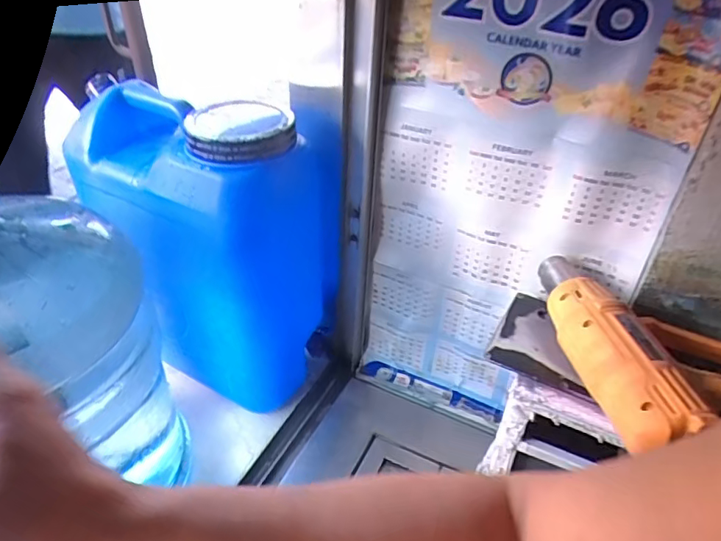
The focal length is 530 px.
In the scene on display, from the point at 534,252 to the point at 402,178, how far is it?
18.0cm

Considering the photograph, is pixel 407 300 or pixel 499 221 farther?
pixel 407 300

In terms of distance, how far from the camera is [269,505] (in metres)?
0.259

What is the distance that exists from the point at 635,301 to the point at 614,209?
101mm

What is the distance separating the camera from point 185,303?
668 millimetres

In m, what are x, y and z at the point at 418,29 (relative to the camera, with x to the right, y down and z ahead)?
(0.059, -0.243, 0.531)

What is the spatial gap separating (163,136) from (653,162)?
539mm

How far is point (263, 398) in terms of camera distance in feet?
2.447

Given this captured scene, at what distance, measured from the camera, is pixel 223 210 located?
57.7 centimetres

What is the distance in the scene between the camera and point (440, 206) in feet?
2.112

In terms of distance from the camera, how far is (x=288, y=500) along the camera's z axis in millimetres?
266

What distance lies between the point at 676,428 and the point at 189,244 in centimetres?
50.4

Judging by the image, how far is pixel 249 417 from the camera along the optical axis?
2.514 feet

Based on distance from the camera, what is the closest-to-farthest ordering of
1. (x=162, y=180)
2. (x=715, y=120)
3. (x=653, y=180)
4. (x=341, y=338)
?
(x=715, y=120) → (x=653, y=180) → (x=162, y=180) → (x=341, y=338)

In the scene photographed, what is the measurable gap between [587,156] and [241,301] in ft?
1.366

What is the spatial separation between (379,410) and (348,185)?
1.124 ft

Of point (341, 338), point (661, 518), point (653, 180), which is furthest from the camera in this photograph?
point (341, 338)

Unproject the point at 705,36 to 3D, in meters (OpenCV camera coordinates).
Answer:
(0.299, -0.203, 0.458)

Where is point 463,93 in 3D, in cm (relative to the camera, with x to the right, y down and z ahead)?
(10.9, -18.7, 55.8)

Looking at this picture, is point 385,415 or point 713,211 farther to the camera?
point 385,415

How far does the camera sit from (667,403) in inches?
15.87

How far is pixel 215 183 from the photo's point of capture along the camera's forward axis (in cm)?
56.2

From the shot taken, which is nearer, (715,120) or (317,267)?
(715,120)
